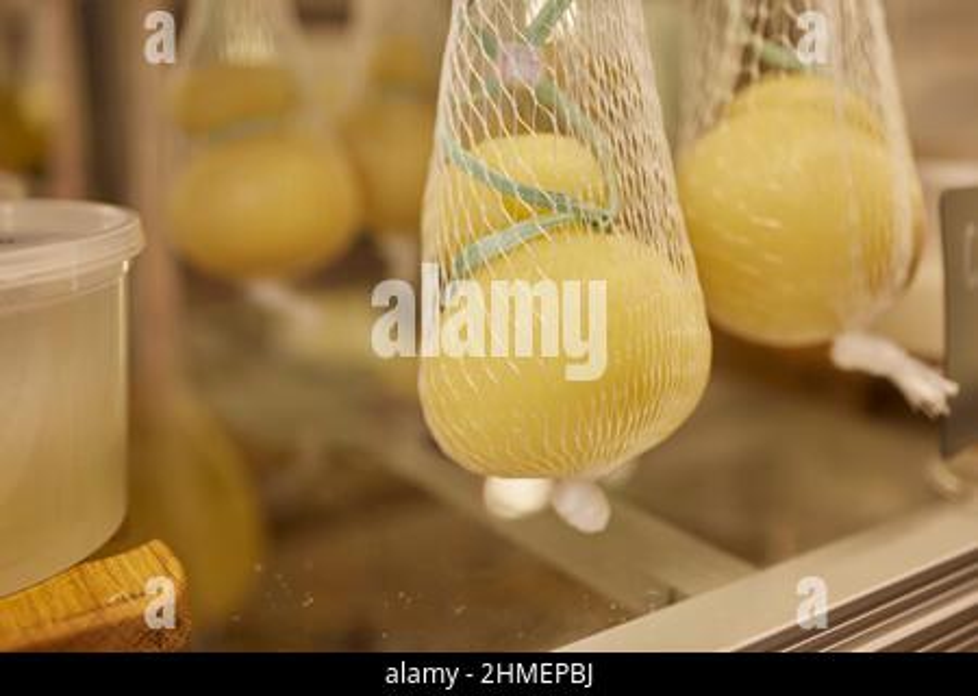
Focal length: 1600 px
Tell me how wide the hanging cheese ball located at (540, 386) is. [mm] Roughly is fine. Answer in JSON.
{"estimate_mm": 118}
